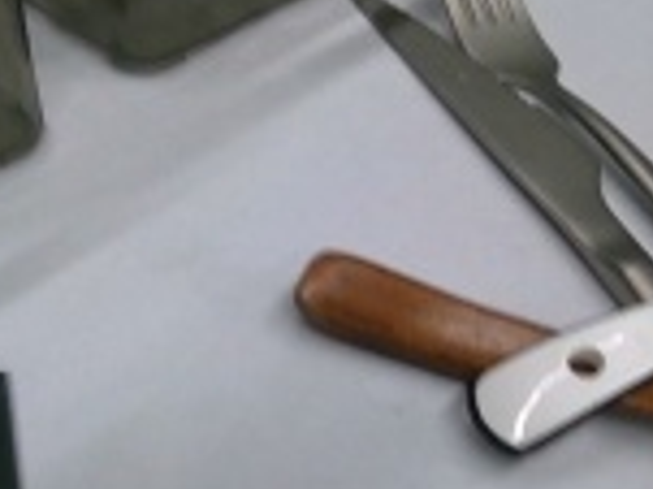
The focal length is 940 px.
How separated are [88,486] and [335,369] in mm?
49

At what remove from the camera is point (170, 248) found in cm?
19.3

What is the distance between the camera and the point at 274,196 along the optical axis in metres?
0.21

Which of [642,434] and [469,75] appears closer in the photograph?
[642,434]

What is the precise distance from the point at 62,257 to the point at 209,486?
6.1 centimetres

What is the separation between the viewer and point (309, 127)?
0.23m

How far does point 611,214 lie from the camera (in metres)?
0.20

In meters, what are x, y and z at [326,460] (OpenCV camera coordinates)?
(0.000, 0.037, 0.159)

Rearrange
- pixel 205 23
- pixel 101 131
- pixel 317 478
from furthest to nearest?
pixel 205 23
pixel 101 131
pixel 317 478

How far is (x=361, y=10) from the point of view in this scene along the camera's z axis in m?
0.26

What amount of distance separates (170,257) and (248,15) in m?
0.09

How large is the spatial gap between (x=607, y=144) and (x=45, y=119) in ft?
0.42

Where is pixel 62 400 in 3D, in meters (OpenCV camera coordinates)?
(-0.046, 0.027, 0.165)

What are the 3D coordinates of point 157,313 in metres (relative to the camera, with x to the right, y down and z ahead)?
(-0.032, 0.014, 0.181)

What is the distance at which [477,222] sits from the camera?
205 millimetres

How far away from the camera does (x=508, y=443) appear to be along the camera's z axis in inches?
6.09

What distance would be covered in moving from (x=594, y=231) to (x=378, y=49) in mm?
83

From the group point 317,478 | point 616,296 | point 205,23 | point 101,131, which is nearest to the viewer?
point 317,478

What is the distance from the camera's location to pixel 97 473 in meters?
0.15

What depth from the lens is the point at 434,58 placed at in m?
0.24

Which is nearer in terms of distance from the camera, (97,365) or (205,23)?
(97,365)

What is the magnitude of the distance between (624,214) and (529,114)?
0.120ft
